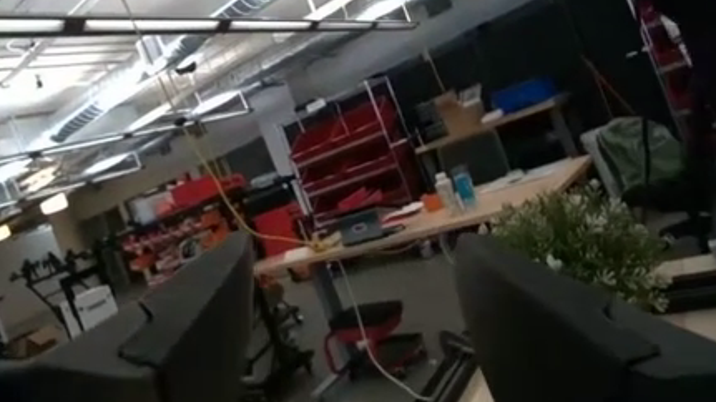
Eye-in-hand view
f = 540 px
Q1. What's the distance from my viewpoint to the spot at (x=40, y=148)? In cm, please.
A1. 498.3 cm.

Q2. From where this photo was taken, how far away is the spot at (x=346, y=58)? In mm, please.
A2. 5374 mm.

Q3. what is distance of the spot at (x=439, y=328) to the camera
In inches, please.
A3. 139.6 in.

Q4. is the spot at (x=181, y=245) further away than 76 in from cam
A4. Yes.

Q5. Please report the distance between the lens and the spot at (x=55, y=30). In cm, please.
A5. 287.7 cm.

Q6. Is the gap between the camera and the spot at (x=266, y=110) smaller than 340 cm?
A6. No.

